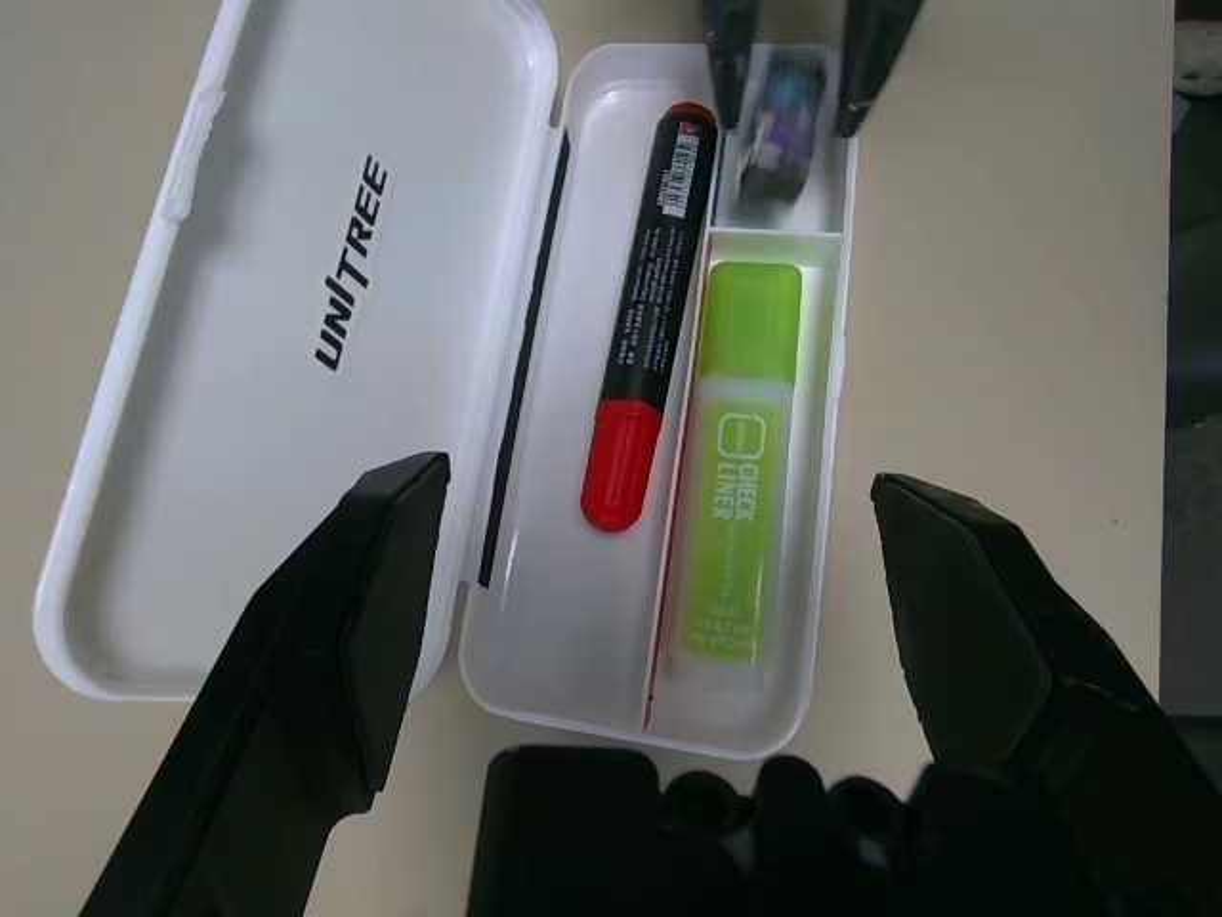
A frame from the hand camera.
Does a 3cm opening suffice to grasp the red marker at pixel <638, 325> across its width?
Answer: yes
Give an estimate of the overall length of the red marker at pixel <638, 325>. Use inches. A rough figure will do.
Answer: 5in
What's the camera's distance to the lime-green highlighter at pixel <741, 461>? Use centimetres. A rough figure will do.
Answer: 19cm
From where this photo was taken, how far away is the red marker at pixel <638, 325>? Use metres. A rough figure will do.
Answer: 0.20m
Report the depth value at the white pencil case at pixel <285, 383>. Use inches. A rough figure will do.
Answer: 6in
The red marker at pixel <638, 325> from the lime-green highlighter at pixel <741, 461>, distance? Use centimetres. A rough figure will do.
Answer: 5cm
